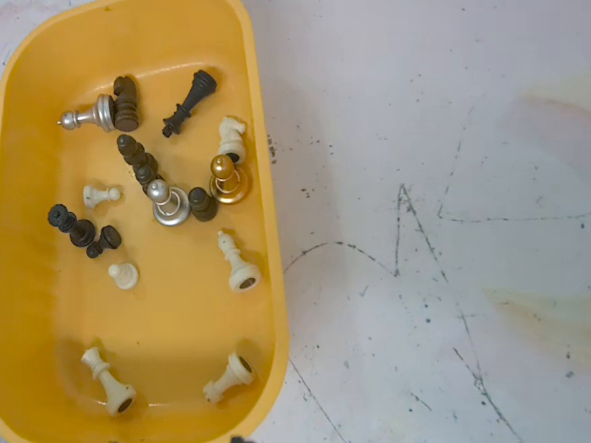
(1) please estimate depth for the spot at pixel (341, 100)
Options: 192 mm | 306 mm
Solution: 306 mm
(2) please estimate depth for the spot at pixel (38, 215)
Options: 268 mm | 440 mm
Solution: 268 mm
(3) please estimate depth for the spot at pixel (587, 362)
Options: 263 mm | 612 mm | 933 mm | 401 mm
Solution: 263 mm
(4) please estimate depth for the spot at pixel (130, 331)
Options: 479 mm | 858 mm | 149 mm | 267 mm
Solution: 267 mm
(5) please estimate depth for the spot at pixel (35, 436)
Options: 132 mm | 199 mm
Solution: 199 mm
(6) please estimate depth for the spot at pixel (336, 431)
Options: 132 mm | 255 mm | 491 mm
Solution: 255 mm
